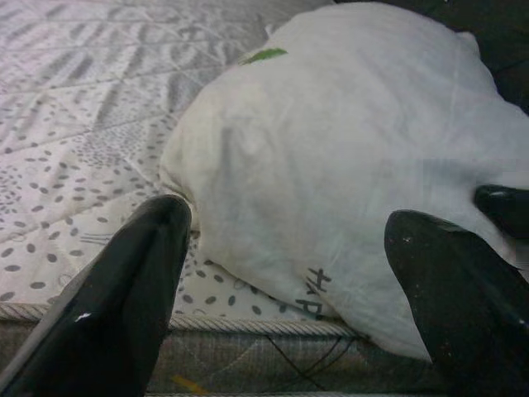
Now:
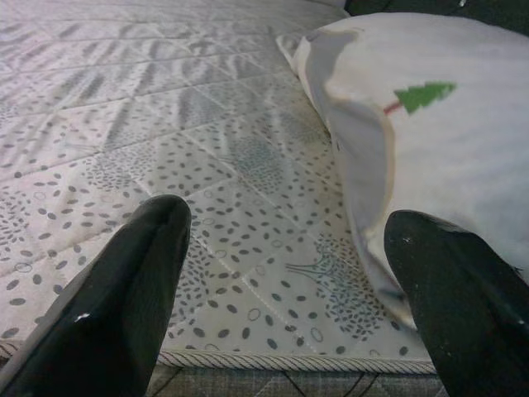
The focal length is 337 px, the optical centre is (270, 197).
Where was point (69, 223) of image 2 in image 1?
[61, 197]
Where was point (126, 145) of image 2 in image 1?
[116, 126]
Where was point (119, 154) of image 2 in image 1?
[109, 133]
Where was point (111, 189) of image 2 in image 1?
[101, 167]
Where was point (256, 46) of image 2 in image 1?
[245, 34]
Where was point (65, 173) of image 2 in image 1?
[56, 150]
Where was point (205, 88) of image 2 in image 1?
[194, 73]
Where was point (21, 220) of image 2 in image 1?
[13, 193]
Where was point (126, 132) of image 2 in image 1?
[115, 113]
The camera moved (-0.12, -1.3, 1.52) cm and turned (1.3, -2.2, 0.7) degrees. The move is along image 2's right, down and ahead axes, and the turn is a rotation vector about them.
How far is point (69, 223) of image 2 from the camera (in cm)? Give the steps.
Same point in image 1: (61, 197)
Lens distortion: small
Without the rotation = (61, 197) rotated by (-1.3, 2.2, -0.7) degrees = (79, 207)
Shift in y = 207 - 223 = -16 px
Pixels from centre = 207 - 197 = 10 px
Depth = (focal length * move down - pixels from centre * move ahead) / shift = (337 * (-1.3) - 10 * 1.52) / (-16) = (-438.1 - 15.2) / (-16) = -453.3 / (-16) = 28.3 cm
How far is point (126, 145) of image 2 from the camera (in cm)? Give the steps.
Same point in image 1: (116, 126)
Lens distortion: small
Without the rotation = (116, 126) rotated by (-1.3, 2.2, -0.7) degrees = (131, 137)
Shift in y = 137 - 145 = -8 px, too small to triangulate
Depth by eye ≈ 38.2 cm
